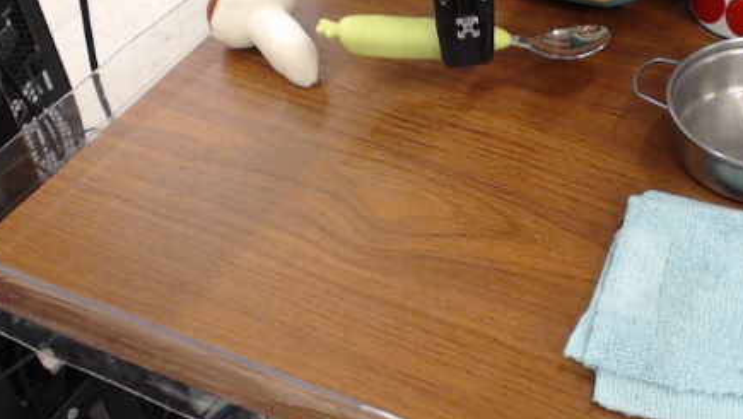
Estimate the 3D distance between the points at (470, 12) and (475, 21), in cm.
0.4
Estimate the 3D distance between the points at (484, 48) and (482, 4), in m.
0.03
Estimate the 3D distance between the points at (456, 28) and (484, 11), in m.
0.02
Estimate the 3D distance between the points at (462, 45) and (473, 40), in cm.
0.7
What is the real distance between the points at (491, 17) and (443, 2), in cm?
2.5
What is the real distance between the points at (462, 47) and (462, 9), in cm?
4.6
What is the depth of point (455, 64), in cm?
52.2
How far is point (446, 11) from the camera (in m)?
0.49
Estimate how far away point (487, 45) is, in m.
0.52
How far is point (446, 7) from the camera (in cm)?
49.4
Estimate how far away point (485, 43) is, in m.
0.52
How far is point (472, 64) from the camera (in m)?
0.53
